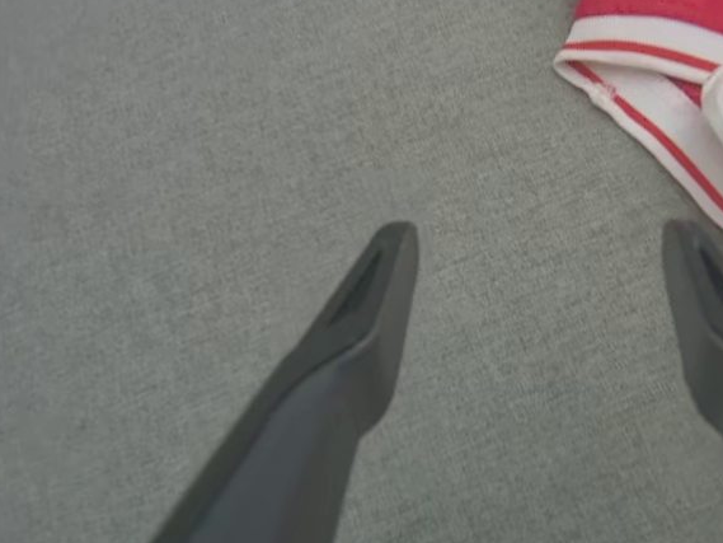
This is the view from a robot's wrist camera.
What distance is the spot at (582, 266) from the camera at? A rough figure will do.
18 cm, roughly.
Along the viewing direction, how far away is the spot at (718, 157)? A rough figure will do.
17 cm or so.
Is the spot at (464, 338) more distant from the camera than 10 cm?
Yes.
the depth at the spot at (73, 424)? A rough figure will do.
Maybe 22 cm.
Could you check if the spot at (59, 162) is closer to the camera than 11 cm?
No.
